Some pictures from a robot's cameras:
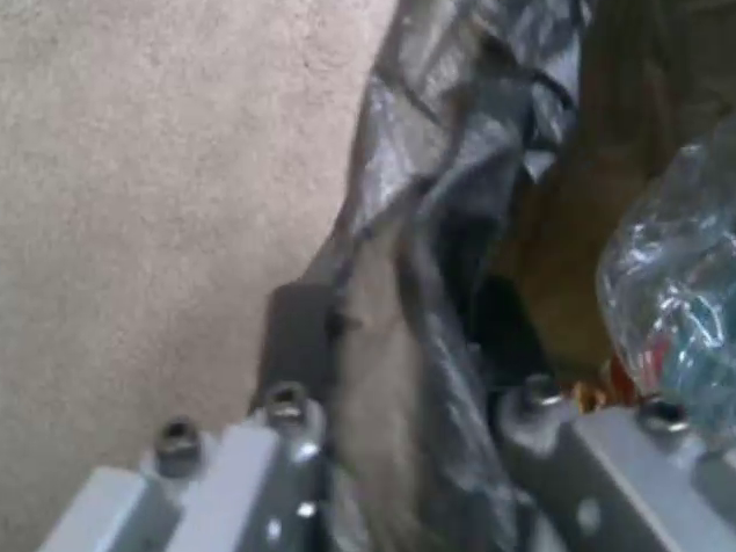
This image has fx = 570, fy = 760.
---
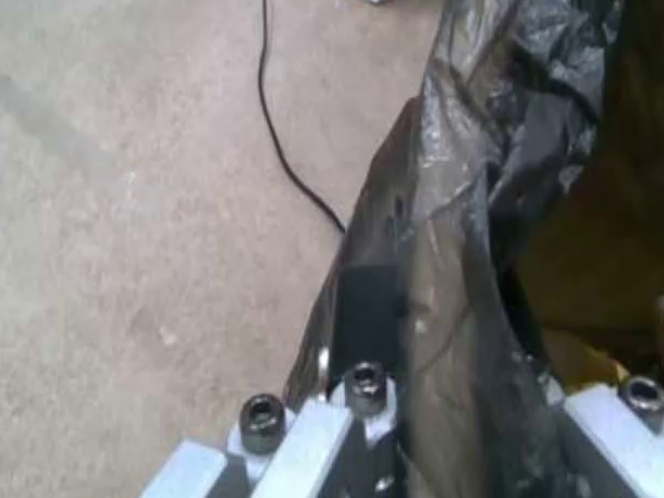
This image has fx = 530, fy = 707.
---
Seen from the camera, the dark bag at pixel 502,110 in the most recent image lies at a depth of 12.9 cm.
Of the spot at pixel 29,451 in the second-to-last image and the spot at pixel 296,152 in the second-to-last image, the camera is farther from the spot at pixel 296,152 in the second-to-last image.
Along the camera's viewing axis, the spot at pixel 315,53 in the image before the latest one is 43.0 cm out.
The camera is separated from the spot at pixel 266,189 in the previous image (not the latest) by 40.6 cm.
